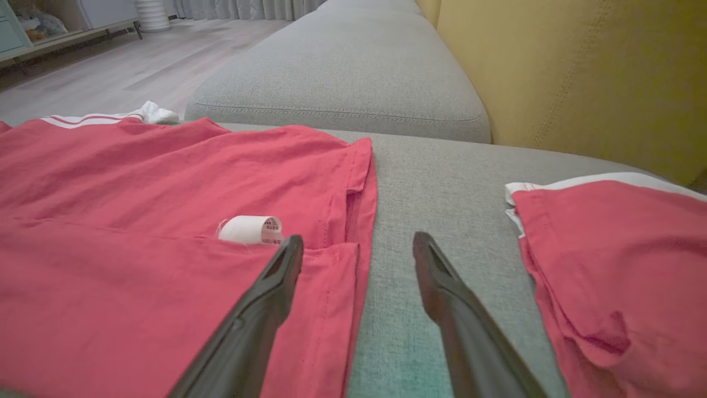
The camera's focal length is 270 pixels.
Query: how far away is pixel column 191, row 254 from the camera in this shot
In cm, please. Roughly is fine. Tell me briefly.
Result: Close to 14 centimeters.
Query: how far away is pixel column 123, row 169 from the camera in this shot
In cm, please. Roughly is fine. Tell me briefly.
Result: Close to 20 centimeters.
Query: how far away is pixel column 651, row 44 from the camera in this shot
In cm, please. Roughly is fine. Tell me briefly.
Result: Close to 28 centimeters.
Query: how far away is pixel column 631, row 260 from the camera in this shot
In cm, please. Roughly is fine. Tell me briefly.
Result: Close to 13 centimeters.
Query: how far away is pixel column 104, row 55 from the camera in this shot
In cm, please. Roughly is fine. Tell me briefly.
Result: Close to 193 centimeters.
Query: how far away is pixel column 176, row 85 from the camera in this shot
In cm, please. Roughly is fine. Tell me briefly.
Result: Close to 145 centimeters.
